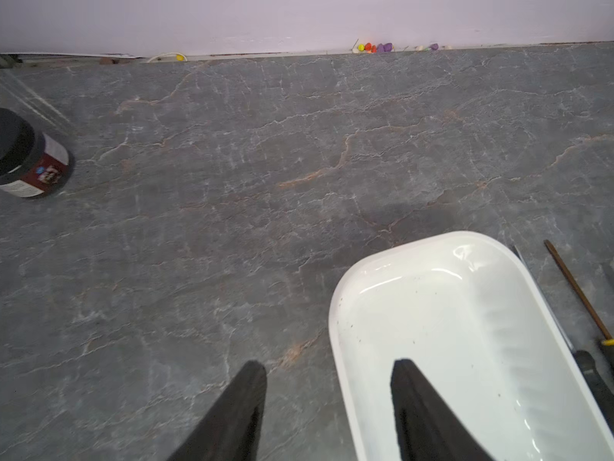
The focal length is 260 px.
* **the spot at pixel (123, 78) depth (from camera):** 36.2 cm
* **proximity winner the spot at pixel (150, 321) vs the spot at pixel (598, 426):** The spot at pixel (598, 426)
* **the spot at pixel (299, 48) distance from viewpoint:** 37.9 cm
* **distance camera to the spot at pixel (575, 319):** 24.2 cm
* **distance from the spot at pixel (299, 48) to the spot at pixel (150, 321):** 38.2 cm
